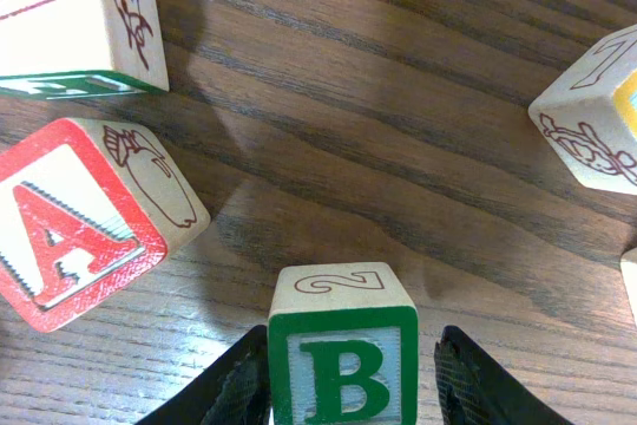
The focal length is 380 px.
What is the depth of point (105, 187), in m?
0.066
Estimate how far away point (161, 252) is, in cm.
6.9
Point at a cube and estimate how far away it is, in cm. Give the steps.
Location: (60, 230)
Edge pixels: (24, 139), (122, 287)
Apparent span = sqrt((122 - 24)^2 + (287 - 139)^2) = 178 px
True span: about 3.0 cm
Depth = focal length * true span / apparent span = 380 * 3.0 / 178 = 6.4 cm
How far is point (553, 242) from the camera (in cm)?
11.0
